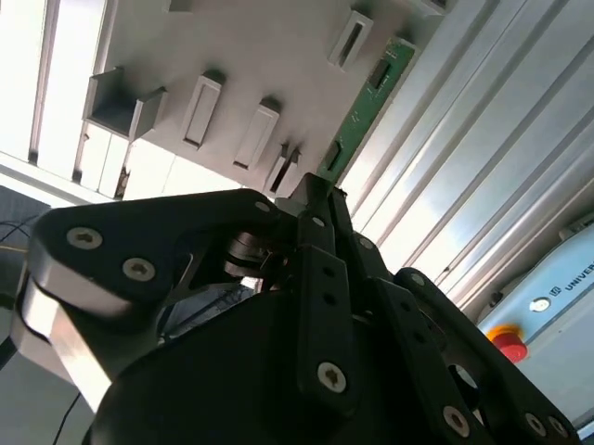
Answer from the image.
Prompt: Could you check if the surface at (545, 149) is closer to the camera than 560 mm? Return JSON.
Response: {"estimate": true}

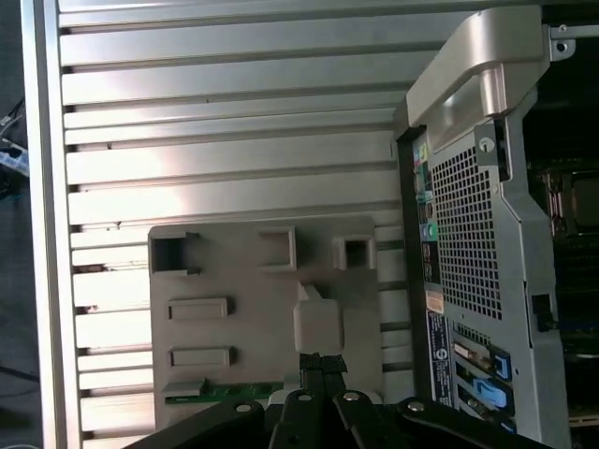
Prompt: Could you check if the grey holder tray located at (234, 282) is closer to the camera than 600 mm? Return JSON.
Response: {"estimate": true}

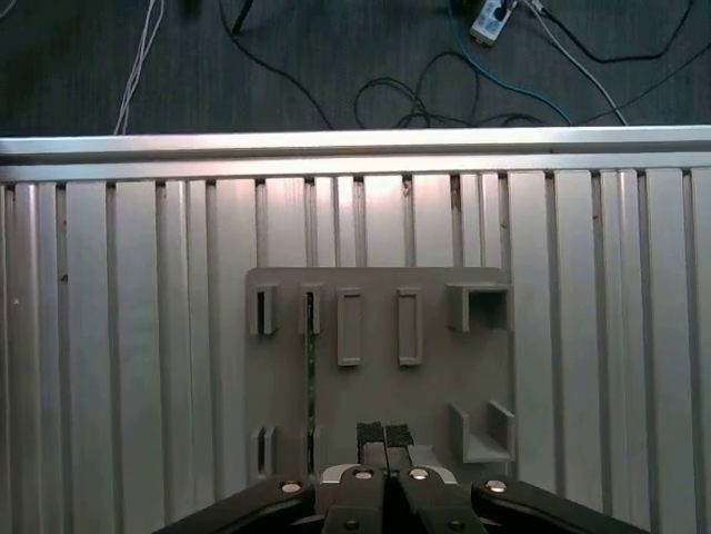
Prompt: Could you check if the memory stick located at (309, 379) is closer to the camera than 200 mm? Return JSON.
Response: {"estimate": false}

